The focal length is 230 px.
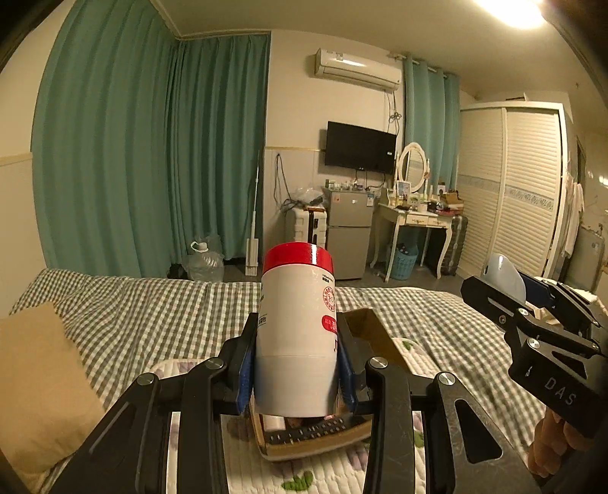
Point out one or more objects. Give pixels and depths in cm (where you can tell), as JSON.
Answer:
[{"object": "dressing table", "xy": [418, 220], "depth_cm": 190.5}, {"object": "fridge", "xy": [349, 235], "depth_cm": 196.7}, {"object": "grey checked bedspread", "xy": [152, 315], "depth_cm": 45.0}, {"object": "wardrobe", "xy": [524, 182]}, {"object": "open cardboard box", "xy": [380, 338], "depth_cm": 34.7}, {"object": "red cap", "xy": [298, 255], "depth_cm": 10.5}]

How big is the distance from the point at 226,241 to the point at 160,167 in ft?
3.179

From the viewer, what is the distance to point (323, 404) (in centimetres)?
7.6

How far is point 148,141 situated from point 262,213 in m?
1.248

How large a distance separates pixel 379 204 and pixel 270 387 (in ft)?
7.641

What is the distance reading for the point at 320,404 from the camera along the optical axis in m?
0.075

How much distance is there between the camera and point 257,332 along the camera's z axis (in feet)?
0.313

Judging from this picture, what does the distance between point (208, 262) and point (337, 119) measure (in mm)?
1723

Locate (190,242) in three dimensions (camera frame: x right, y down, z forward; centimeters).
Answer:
(-105.0, -18.1, 218.7)

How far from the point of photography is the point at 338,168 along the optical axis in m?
2.084

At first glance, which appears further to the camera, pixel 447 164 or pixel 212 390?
pixel 447 164

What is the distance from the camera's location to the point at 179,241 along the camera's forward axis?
6.955 ft

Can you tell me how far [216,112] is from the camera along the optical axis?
178.3cm

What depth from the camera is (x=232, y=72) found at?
5.313ft

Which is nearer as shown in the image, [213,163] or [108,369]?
[108,369]

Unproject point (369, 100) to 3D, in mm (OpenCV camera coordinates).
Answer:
(751, -1600, 1858)

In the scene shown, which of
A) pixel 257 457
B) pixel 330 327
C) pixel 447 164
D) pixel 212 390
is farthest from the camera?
pixel 447 164

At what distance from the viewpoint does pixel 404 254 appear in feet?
6.636
